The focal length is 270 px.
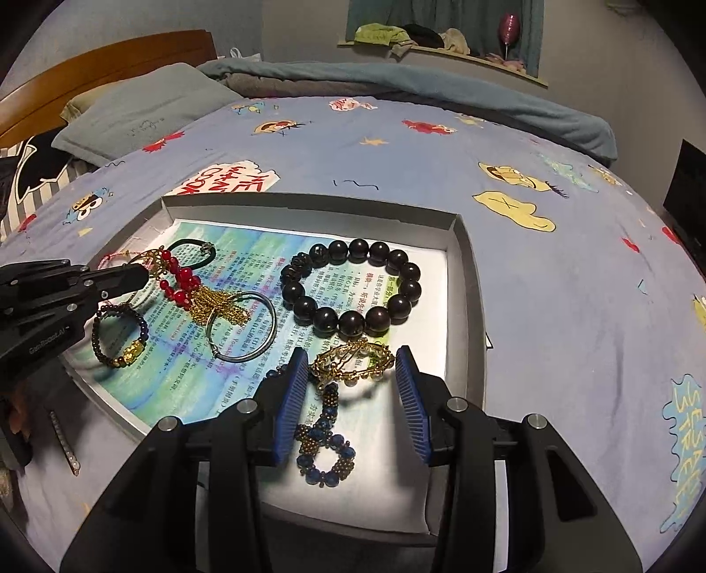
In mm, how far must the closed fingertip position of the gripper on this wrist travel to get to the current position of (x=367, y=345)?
15

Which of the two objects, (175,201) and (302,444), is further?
(175,201)

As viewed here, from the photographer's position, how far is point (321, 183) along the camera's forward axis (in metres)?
0.292

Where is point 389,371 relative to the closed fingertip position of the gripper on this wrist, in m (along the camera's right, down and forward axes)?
(0.019, 0.005, 0.004)

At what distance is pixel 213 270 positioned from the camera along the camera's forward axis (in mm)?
191

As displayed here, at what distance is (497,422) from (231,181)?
13.90 inches

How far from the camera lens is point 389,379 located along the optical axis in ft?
0.426

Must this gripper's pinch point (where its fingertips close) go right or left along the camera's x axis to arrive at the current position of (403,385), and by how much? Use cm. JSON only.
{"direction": "right", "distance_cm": 2.0}

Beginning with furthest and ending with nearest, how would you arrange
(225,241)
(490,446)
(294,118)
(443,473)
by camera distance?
(294,118) → (225,241) → (443,473) → (490,446)

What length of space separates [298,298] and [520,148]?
0.638m

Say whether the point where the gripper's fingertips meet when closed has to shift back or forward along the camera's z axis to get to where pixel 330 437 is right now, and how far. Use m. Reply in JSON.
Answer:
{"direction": "back", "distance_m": 0.021}

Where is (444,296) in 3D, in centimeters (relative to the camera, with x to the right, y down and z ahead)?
(6.1, 0.5, 16.7)

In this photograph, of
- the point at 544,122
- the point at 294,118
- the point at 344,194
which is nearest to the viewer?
the point at 344,194

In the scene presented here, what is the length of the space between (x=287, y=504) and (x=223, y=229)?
0.726 feet

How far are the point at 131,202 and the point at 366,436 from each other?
0.423m

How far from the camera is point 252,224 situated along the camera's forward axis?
0.225 m

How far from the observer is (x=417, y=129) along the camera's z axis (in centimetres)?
49.6

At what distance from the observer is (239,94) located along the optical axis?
33.55 inches

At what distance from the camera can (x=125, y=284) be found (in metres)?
0.135

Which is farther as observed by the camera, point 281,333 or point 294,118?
point 294,118

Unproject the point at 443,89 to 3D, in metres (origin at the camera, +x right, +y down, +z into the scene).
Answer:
(0.335, -0.712, 0.732)

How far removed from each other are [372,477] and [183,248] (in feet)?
0.753

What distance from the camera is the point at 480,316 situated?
0.374ft

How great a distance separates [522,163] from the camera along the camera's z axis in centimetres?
39.7

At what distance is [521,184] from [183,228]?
438 mm

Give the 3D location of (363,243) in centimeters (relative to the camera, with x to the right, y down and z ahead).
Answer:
(1.0, -3.2, 18.9)

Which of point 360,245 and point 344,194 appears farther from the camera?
point 344,194
